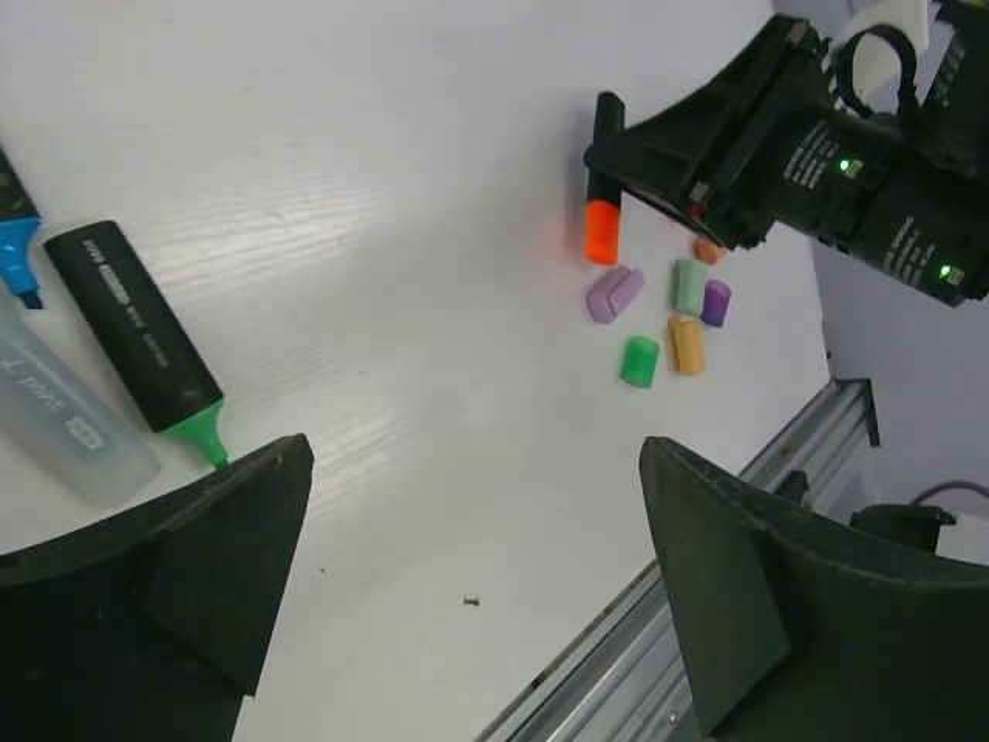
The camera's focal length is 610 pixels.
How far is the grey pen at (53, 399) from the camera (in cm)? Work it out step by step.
Real size ≈ 2.8 cm
Opposite edges: (13, 435), (78, 377)
Size in pixels = sqrt((78 - 13)^2 + (435 - 377)^2) = 87 px
Distance = focal length * real size / size in pixels = 610 * 2.8 / 87 = 19.6 cm
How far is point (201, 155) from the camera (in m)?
0.235
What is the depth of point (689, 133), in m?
0.316
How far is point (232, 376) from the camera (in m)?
0.243
